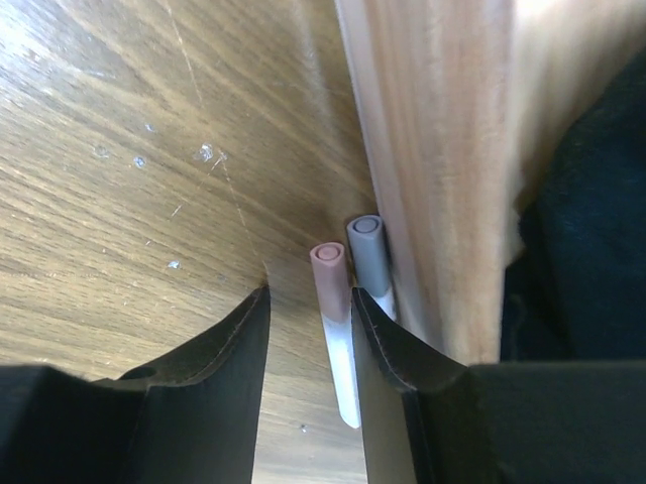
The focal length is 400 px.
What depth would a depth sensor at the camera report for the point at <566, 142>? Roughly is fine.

About 107 mm.

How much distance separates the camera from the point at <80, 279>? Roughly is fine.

About 132 mm.

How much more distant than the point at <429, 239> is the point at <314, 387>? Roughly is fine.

About 113 mm.

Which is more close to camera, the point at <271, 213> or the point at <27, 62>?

The point at <27, 62>.

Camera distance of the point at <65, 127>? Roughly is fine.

About 103 mm.

